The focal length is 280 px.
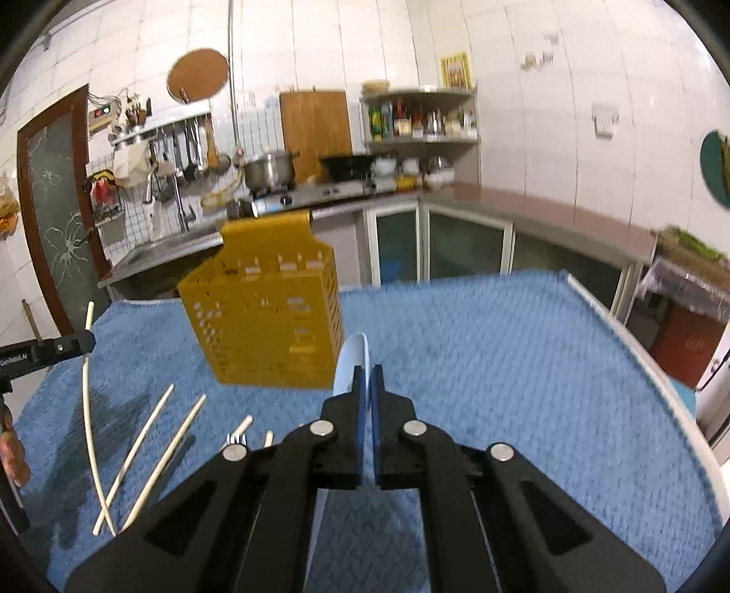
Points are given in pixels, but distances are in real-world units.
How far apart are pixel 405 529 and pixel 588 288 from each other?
985mm

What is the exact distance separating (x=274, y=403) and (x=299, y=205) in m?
1.01

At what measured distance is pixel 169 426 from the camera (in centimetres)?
22.8

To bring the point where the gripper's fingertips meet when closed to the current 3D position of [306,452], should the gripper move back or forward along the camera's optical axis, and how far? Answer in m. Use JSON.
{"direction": "back", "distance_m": 0.062}

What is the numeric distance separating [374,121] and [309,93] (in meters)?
0.47

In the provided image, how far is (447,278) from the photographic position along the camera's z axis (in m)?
1.40

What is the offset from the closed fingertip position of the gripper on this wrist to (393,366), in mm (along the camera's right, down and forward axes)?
(29, 37, 175)

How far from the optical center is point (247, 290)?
229mm

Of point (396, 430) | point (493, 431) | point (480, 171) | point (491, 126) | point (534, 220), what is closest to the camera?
point (396, 430)

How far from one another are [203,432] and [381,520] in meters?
0.19

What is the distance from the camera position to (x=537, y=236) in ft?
2.77

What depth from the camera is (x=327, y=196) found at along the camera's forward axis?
1.17 m

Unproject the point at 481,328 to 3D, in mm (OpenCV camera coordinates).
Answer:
(153, 38, 348)

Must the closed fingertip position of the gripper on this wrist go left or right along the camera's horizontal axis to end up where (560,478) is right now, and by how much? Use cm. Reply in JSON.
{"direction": "right", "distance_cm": 16.0}

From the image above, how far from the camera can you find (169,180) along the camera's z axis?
1115 millimetres

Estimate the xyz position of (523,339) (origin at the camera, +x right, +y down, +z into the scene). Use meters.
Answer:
(0.202, 0.050, 0.317)

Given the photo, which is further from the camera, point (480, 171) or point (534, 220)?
point (480, 171)

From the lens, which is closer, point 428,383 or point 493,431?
point 493,431

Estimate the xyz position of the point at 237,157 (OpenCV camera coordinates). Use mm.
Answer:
(-692, -770, 1262)

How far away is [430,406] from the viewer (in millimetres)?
250

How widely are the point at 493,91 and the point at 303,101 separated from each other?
113.8 cm

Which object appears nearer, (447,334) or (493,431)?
(493,431)

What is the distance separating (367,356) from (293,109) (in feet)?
5.62

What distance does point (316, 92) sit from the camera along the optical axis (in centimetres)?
134.6

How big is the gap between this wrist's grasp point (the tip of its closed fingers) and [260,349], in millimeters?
168

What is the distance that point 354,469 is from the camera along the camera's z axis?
65 millimetres

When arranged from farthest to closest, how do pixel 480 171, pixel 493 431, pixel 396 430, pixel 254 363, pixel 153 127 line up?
pixel 480 171
pixel 153 127
pixel 254 363
pixel 493 431
pixel 396 430
